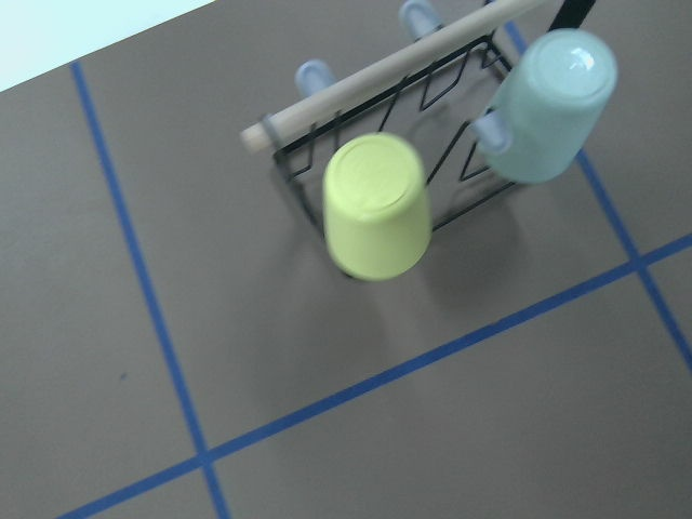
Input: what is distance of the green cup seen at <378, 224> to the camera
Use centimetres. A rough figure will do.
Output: 29
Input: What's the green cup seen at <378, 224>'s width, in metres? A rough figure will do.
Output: 0.06
